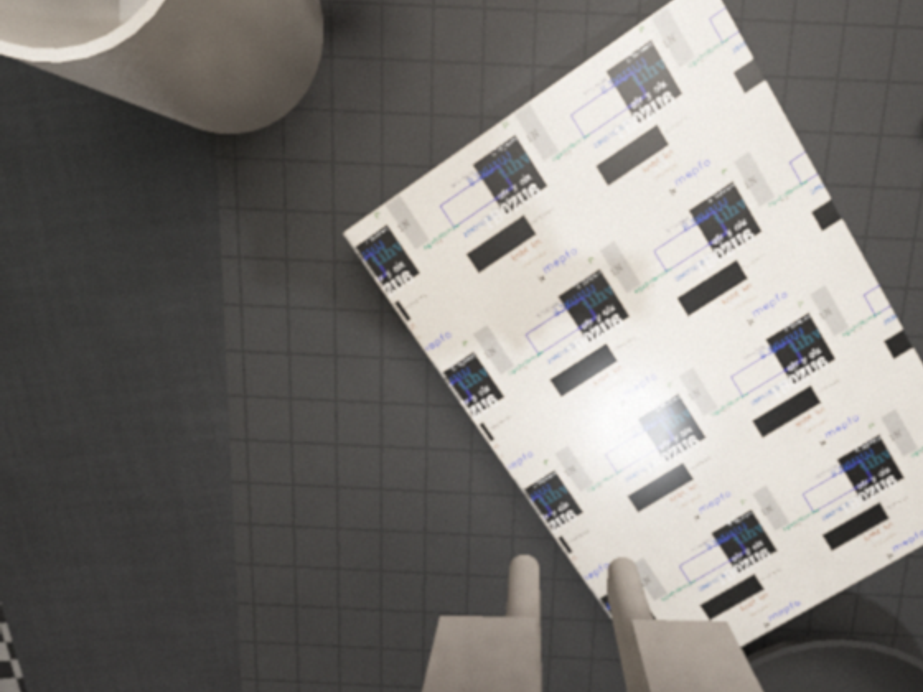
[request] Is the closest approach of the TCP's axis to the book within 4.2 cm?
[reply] Nope
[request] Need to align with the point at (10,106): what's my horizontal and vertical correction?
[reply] Left by 22.2 cm, up by 12.2 cm
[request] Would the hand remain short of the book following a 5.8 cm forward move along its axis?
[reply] Yep
